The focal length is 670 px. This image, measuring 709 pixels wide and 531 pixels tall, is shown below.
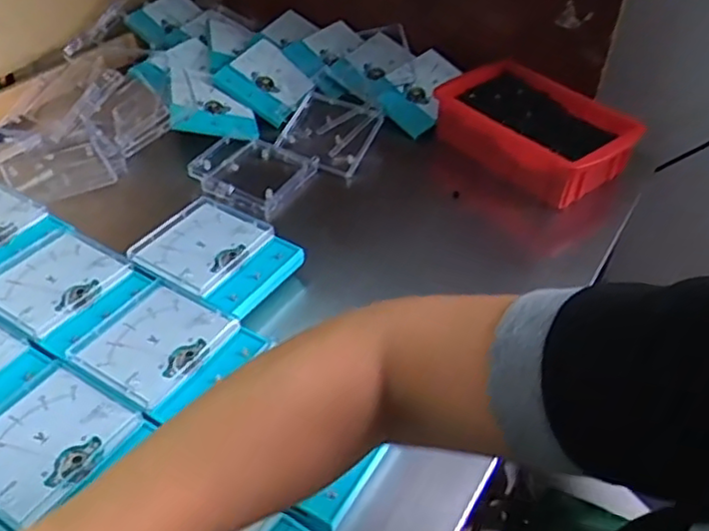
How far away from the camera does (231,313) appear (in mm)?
523

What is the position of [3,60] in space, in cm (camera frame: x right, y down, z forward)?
(-41.2, -24.1, 78.1)

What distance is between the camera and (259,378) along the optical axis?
1.029 ft

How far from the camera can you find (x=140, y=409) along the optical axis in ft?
1.484

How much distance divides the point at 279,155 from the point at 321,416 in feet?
1.527

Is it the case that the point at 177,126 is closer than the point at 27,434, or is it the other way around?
the point at 27,434

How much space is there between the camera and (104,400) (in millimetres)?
454

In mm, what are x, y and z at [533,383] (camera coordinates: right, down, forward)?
(78, 52, 291)

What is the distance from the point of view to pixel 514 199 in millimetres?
699

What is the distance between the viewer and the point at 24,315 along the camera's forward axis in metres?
0.506

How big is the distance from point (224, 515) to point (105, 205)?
0.449 meters

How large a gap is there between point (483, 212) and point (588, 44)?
0.248m

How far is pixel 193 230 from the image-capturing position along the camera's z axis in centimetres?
58.8

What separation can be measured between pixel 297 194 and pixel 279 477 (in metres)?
0.437

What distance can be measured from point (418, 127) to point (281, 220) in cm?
22.1

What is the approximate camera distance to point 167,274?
0.546 metres

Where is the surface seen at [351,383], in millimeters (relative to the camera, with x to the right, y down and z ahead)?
(-2, 56, 317)

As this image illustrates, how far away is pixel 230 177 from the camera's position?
72.9cm

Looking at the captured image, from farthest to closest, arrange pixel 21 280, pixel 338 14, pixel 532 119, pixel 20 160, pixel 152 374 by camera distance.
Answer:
1. pixel 338 14
2. pixel 532 119
3. pixel 20 160
4. pixel 21 280
5. pixel 152 374

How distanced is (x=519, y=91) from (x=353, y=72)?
202 mm

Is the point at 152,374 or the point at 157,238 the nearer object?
the point at 152,374

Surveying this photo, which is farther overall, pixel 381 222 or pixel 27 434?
pixel 381 222

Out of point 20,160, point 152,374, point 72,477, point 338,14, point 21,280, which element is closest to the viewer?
point 72,477
